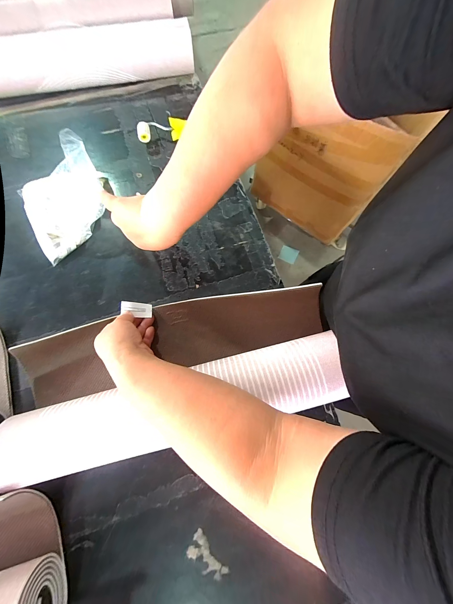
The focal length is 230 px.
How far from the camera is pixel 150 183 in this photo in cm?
49.1

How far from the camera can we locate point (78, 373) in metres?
0.374

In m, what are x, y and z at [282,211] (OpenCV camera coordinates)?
(0.296, -0.478, 1.201)

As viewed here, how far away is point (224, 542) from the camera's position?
34.2cm

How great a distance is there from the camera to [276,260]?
139.2 centimetres

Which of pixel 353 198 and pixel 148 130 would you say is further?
pixel 353 198

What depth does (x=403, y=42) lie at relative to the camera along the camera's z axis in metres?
0.144

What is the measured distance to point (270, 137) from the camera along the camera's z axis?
24.0 centimetres

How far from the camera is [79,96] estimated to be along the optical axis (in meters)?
0.553

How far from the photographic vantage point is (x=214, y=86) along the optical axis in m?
0.216

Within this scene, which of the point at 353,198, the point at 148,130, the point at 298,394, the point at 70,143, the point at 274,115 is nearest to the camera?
the point at 274,115

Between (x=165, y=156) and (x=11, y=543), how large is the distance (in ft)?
2.301

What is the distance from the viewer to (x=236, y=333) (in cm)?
39.5

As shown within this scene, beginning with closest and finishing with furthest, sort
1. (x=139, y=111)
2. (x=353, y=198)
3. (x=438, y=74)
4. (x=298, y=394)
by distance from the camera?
1. (x=438, y=74)
2. (x=298, y=394)
3. (x=139, y=111)
4. (x=353, y=198)

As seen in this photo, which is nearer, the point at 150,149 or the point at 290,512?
the point at 290,512

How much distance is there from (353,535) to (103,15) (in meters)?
0.958

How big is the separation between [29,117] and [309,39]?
0.670 metres

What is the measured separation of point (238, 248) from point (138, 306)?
0.215 m

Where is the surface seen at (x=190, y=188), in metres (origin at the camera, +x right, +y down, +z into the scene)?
(-0.041, -0.129, 0.259)

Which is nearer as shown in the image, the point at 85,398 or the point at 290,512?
the point at 290,512

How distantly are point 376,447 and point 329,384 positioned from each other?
0.150 metres

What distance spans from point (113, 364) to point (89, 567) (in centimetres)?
29.8

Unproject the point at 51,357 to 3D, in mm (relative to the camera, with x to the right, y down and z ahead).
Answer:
(-279, 88, 363)
